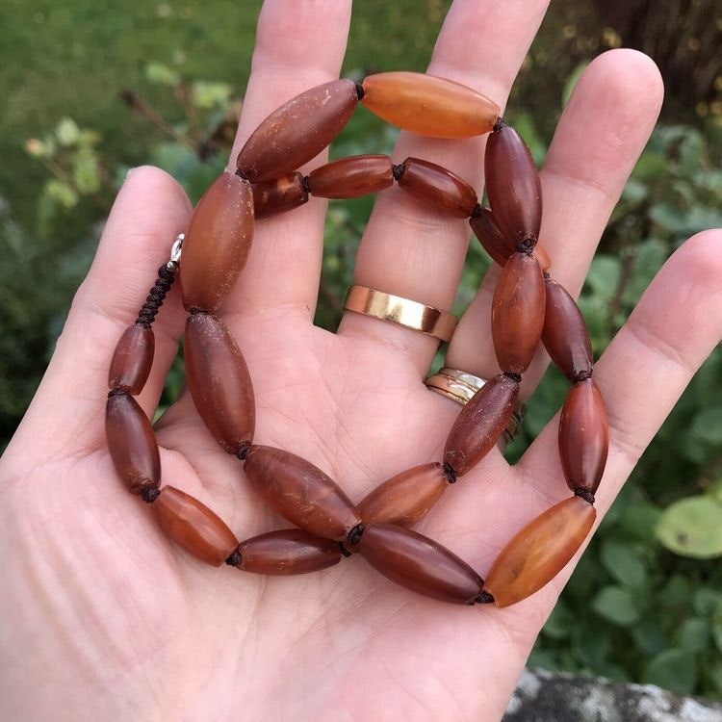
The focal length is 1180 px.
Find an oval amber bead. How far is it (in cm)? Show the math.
Pixel: (428, 105)
Endpoints: (364, 90), (496, 119)
Size in the image = √((496 - 364)² + (119 - 90)²) = 135 px
True size ≈ 2.4 cm
Depth = focal length · true size / size in the image = 1180 · 2.4 / 135 = 21.0 cm
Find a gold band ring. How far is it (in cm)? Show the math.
Pixel: (400, 311)
Endpoints: (346, 295), (454, 327)
Size in the image = √((454 - 346)² + (327 - 295)²) = 113 px
True size ≈ 2.1 cm
Depth = focal length · true size / size in the image = 1180 · 2.1 / 113 = 21.9 cm
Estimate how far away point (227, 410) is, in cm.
19.6
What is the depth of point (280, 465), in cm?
19.4
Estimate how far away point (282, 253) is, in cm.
21.3
